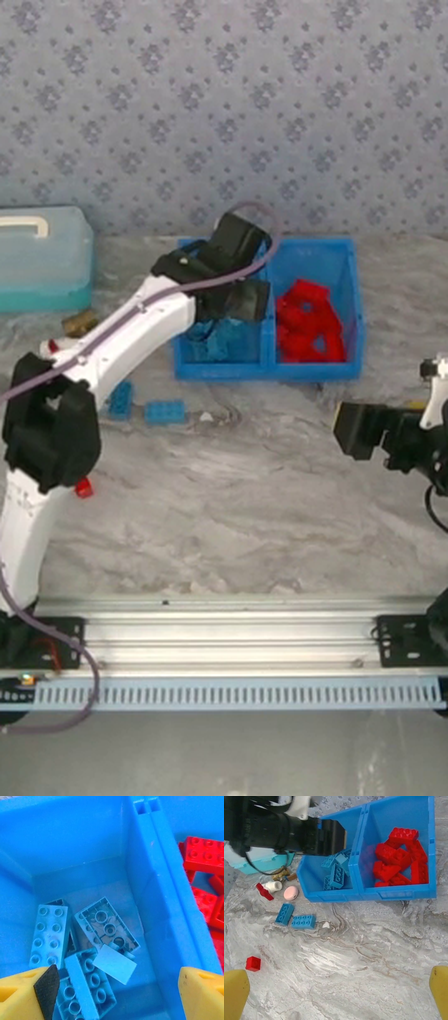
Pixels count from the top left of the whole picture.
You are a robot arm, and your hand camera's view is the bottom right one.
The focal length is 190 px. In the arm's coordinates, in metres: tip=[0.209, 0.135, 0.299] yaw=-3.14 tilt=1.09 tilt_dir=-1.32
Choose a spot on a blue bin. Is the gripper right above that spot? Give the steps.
Blue bin: at (398, 893)
Going straight down, the gripper lands at: (413, 1013)
Offset right in the image ≈ 0.026 m, ignoring height (the point only appears left of the landing spot because of the viewpoint)
Offset up in the image ≈ 0.207 m
Image right, in the arm's axes = (cos(yaw), sin(yaw)) = (cos(-3.14), sin(-3.14)) = (-1.000, -0.002)
Image up, in the arm's axes = (-sin(yaw), cos(yaw)) = (0.002, -1.000)
Move = offset right · image right + offset up · image up = 0.026 · (-1.000, -0.002) + 0.207 · (0.002, -1.000) = (-0.026, -0.207) m
New position = tip + move = (0.209, 0.135) + (-0.026, -0.207) = (0.183, -0.072) m
Distance to move = √((-0.026)² + (-0.207)²) = 0.209 m
Lined up (within 0.02 m)? 0.209 ≥ 0.02, so no
